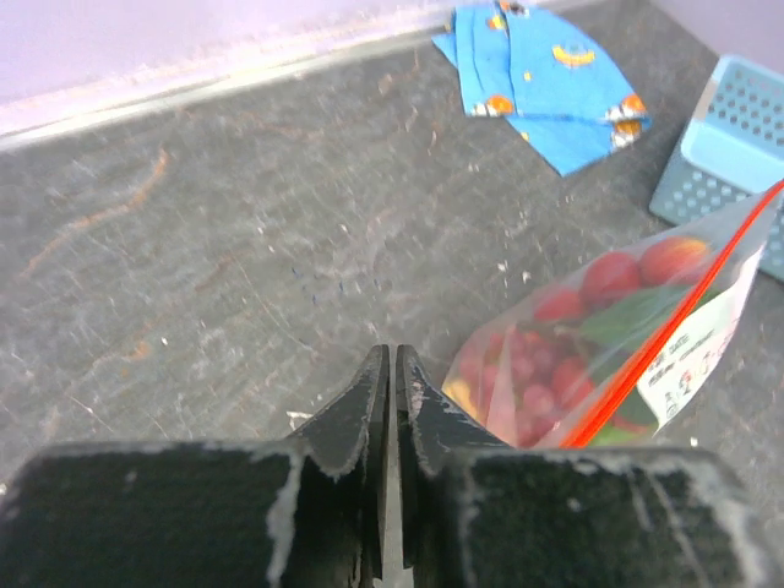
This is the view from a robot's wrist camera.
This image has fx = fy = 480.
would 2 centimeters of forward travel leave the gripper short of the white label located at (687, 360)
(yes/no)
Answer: Yes
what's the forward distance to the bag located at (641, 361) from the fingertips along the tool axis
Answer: 2.6 centimeters
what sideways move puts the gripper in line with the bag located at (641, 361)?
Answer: 10.6 centimeters to the right
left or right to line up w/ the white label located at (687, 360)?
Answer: Right
